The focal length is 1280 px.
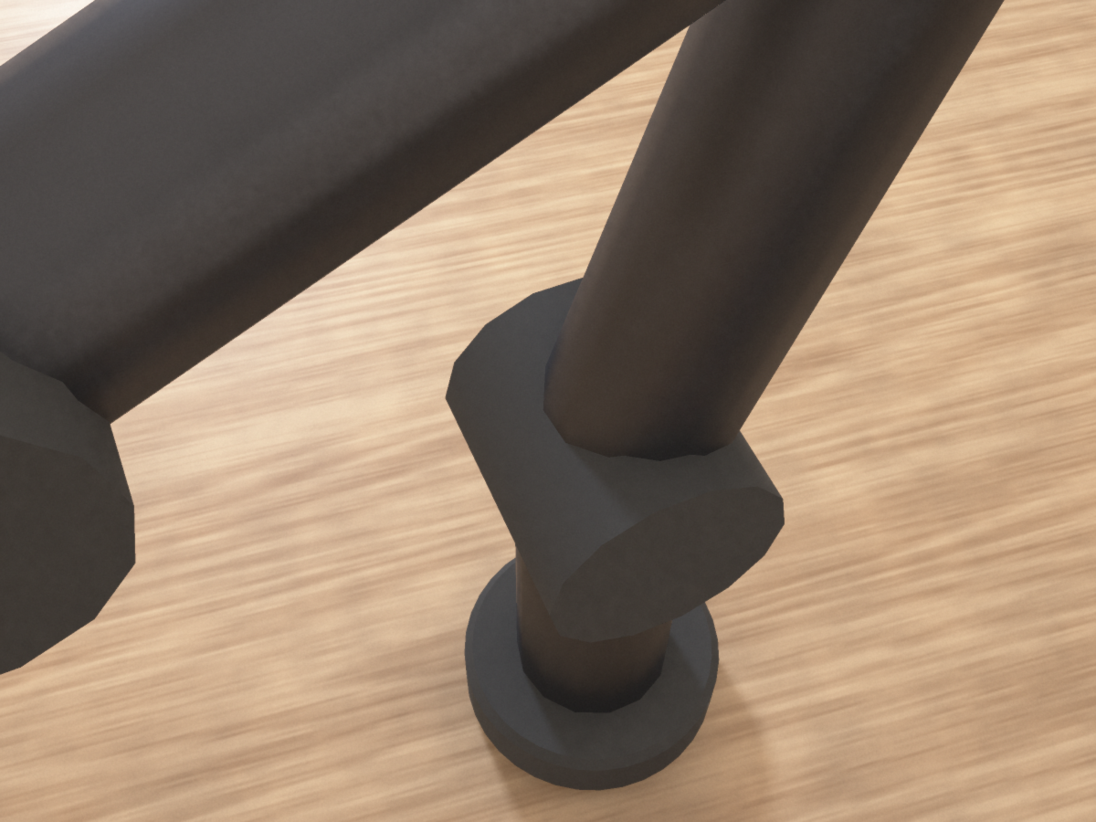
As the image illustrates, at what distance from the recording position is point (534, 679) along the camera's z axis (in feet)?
1.968

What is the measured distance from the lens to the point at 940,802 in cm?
61.1

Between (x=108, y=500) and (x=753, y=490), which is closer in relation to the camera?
(x=108, y=500)

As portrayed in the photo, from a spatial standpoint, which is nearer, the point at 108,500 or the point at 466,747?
the point at 108,500

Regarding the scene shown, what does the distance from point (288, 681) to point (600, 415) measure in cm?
29.4

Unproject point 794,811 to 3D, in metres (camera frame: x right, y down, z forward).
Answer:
(0.117, 0.190, 0.608)

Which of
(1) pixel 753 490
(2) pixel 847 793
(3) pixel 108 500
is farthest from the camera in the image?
(2) pixel 847 793

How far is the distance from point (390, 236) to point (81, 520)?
57.8 centimetres

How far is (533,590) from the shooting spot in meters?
0.528

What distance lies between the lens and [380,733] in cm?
62.7

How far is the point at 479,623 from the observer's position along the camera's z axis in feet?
2.046

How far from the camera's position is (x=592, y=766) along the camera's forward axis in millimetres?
586

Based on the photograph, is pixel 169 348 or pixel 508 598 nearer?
pixel 169 348

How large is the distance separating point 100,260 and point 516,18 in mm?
91

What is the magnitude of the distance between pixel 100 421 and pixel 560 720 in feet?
1.225

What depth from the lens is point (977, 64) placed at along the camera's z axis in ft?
3.023

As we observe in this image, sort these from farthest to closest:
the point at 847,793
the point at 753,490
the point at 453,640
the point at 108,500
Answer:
1. the point at 453,640
2. the point at 847,793
3. the point at 753,490
4. the point at 108,500

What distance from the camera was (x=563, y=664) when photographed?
562 mm

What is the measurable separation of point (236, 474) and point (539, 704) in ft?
0.747

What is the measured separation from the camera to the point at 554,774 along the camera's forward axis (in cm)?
59.8

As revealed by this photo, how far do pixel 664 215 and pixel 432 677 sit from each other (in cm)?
34.6

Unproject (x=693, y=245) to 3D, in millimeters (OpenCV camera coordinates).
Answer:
(42, -48, 370)

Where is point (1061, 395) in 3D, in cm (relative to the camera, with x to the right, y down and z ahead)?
(30.1, -0.9, 75.1)
